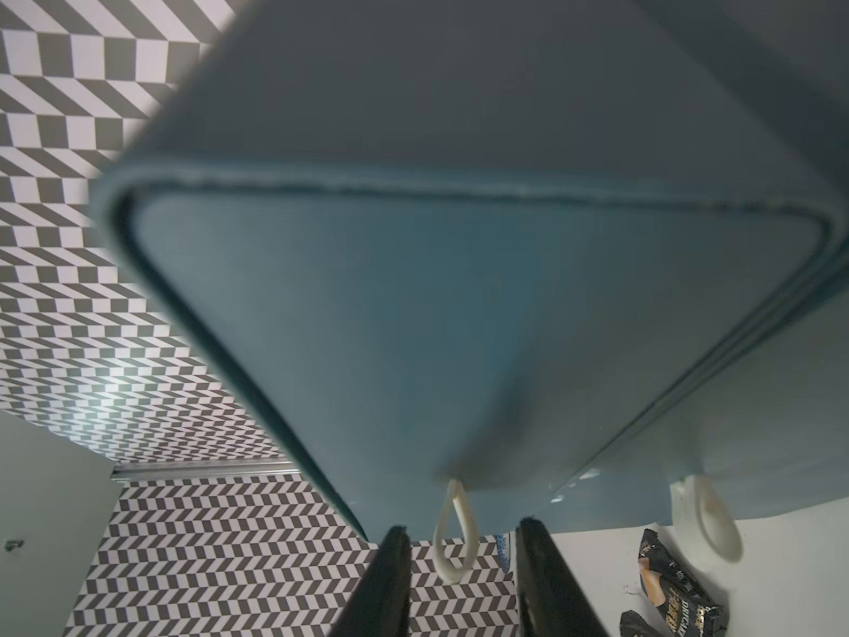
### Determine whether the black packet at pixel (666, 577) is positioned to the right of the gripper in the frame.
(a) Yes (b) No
a

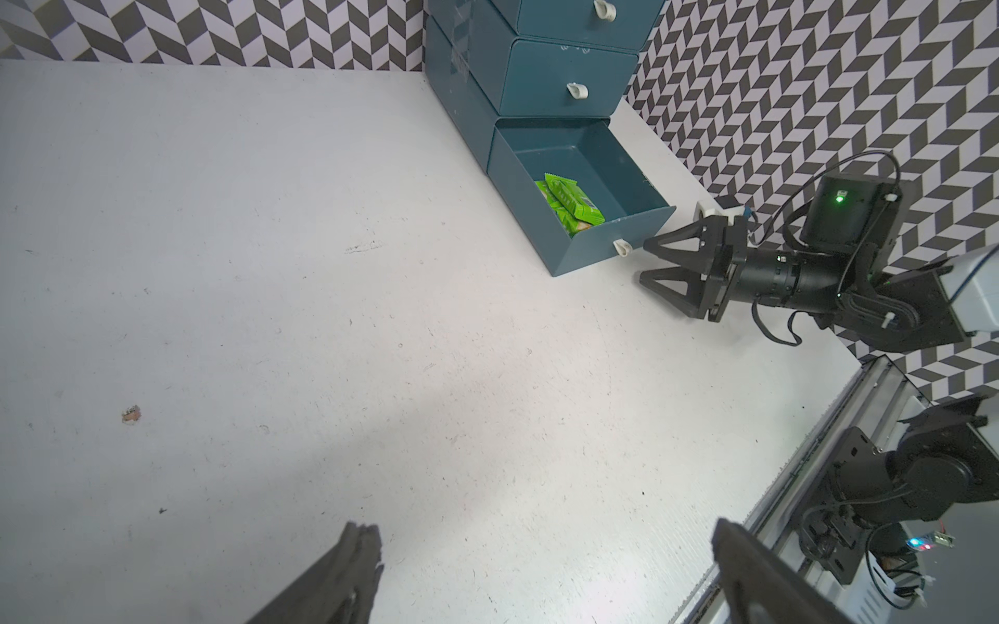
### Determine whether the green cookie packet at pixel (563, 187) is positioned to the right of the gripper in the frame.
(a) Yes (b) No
a

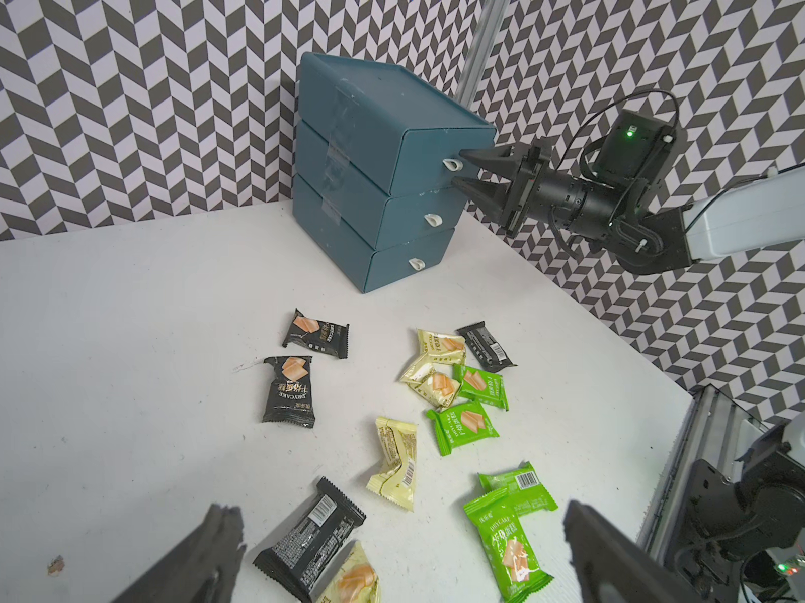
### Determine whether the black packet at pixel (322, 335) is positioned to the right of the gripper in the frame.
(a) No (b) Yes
a

